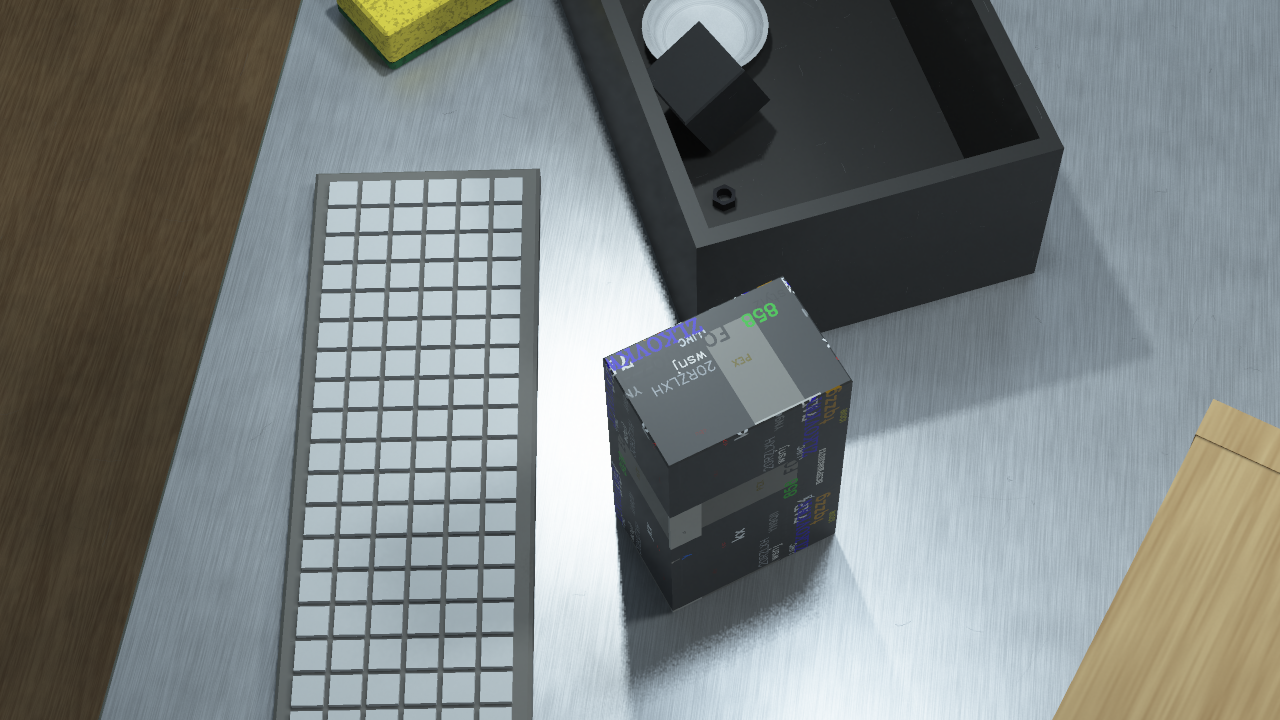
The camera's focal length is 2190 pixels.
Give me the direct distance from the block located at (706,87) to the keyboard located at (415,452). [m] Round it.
0.3 m

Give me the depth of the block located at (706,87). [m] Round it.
1.2 m

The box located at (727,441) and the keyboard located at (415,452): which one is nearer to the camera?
the box

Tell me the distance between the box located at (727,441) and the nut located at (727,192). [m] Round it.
0.3 m

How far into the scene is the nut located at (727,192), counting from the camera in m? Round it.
1.3 m

